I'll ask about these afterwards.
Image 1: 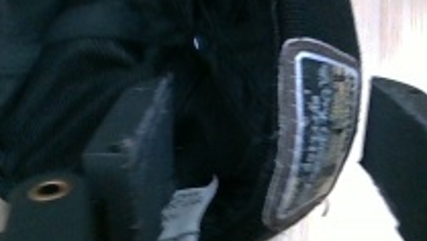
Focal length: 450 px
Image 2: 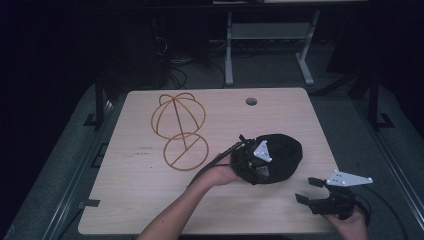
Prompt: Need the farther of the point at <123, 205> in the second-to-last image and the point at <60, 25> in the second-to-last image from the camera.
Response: point at <60, 25> in the second-to-last image

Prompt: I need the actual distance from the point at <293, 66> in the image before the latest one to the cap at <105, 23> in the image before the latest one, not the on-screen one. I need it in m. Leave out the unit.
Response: 0.129

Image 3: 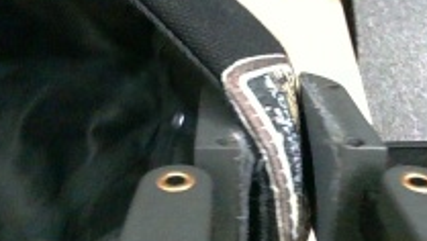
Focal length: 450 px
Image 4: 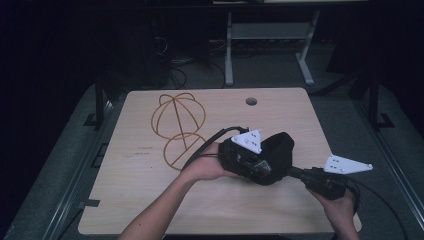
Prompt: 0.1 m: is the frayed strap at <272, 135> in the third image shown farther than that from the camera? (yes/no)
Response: no

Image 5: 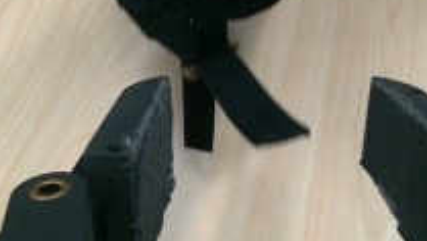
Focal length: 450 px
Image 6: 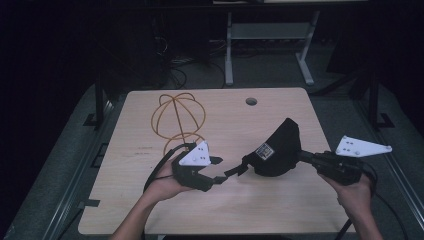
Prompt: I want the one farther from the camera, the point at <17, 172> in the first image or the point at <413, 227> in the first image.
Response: point at <17, 172> in the first image

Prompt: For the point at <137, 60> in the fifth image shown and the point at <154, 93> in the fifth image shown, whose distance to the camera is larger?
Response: point at <137, 60> in the fifth image shown

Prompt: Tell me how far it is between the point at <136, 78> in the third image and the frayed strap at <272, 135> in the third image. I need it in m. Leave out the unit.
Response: 0.100

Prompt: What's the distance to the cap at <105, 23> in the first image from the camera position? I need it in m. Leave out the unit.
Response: 0.195

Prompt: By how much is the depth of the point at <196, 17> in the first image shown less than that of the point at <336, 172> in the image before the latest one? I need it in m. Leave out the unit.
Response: 0.063

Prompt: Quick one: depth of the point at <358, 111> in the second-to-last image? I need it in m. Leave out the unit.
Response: 0.276

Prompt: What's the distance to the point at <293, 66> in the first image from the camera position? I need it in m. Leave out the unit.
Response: 0.086

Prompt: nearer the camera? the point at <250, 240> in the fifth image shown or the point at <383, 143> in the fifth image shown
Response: point at <383, 143> in the fifth image shown

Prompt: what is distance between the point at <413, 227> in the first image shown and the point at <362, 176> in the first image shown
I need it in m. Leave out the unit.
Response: 0.099

